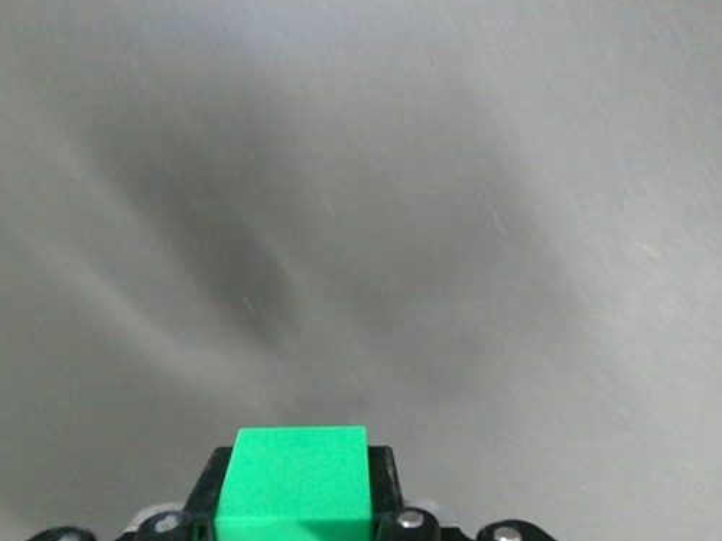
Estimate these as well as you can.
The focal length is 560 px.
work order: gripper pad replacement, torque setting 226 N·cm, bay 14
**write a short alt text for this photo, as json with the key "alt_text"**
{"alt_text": "a green block at the jaws of a black gripper, against a smooth grey surface"}

**Which is farther out, the spot at pixel (146, 401) or the spot at pixel (426, 82)?**
Between the spot at pixel (146, 401) and the spot at pixel (426, 82), the one lying at greater depth is the spot at pixel (146, 401).

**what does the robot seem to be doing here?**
it seems to be holding a block in its gripper over a plain surface.

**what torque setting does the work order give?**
226 N·cm

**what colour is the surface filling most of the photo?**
grey

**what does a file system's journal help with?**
it helps the file system recover to a consistent state after a crash or power loss.

**Which one is closer up, the green cube at (298, 509) or the spot at pixel (407, 489)?**
From the camera's viewpoint, the closer of the green cube at (298, 509) and the spot at pixel (407, 489) is the green cube at (298, 509).

**Which lies at a shorter distance from the camera: the spot at pixel (597, 82) or the spot at pixel (262, 403)?**
In this photo, of the spot at pixel (597, 82) and the spot at pixel (262, 403), the one closer to the camera is the spot at pixel (597, 82).

